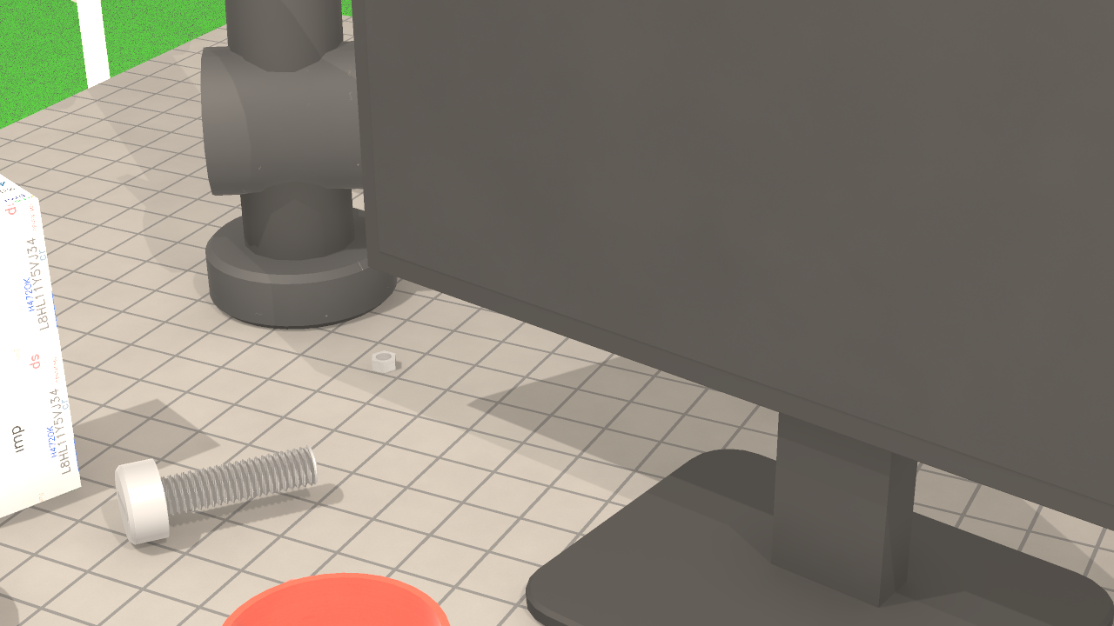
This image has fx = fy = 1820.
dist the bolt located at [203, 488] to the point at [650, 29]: 0.308 metres
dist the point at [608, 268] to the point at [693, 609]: 0.154 metres
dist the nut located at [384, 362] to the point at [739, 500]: 0.236 metres
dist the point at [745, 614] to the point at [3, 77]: 3.428 metres
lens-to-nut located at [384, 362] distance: 1.005 metres
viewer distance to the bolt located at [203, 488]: 0.857 metres
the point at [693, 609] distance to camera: 0.791 metres
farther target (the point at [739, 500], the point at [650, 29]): the point at [739, 500]
